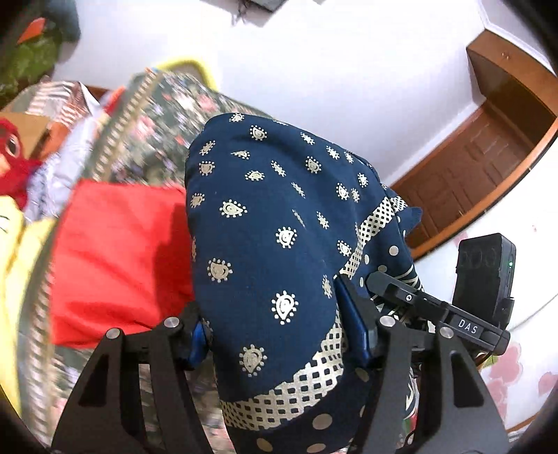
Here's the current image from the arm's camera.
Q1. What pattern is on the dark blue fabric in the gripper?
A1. It has small cream-colored flower-like motifs, along with a dotted border.

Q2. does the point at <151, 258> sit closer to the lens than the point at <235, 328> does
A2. No

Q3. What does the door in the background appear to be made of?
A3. Brown wood

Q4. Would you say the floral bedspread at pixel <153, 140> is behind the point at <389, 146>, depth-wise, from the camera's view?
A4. No

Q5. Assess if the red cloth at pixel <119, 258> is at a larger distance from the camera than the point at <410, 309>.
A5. Yes

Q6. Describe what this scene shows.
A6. A black gripper is holding up a bunched piece of dark patterned fabric in a room. Behind it are a floral cover with a red item lying on it and other colorful cloth items at the left. A white wall and a brown wooden door are in the background.

